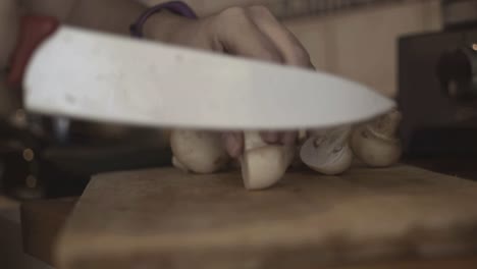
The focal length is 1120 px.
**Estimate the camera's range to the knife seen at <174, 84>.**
Roughly 59.7 cm

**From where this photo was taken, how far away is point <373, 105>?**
Roughly 64.2 cm

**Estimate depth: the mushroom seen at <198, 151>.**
Roughly 75.5 cm

